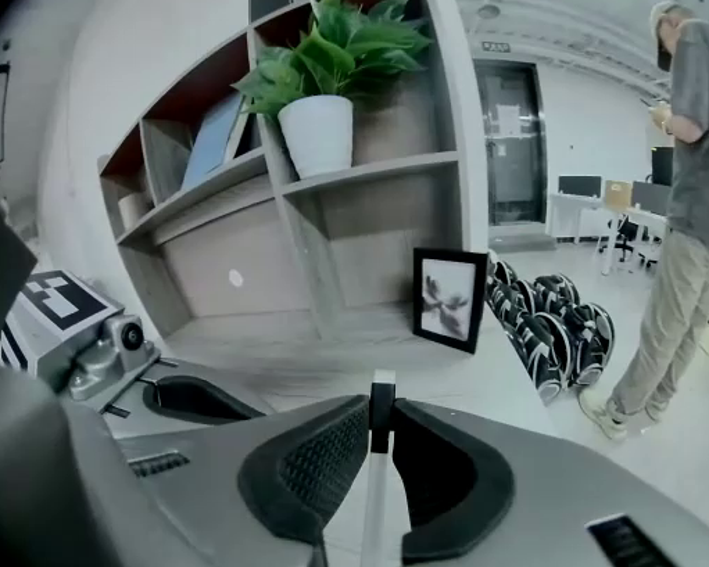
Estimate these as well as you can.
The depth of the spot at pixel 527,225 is 235.3 cm.
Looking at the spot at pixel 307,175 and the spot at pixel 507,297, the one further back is the spot at pixel 507,297.
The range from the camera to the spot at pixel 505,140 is 206.2 cm.
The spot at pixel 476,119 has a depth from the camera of 27.2 cm.
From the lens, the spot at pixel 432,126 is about 30.3 cm away.
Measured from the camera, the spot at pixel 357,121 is 33.2 cm away.
